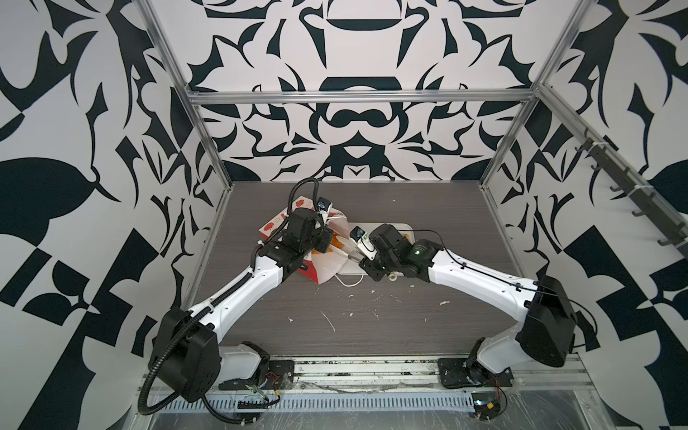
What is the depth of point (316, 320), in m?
0.85
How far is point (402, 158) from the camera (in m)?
1.19
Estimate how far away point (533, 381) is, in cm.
73.6
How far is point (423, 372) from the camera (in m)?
0.76
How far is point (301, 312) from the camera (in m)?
0.87
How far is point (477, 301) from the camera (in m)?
0.51
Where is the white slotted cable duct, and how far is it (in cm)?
(350, 401), 71.5 cm
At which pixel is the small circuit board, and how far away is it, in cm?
(486, 406), 70.8 cm
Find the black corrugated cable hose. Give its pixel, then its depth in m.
(143, 394), 0.355 m
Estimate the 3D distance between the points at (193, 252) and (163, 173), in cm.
32.3
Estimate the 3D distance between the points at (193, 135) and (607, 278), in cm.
137.2
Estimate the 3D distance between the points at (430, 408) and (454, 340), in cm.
19.8
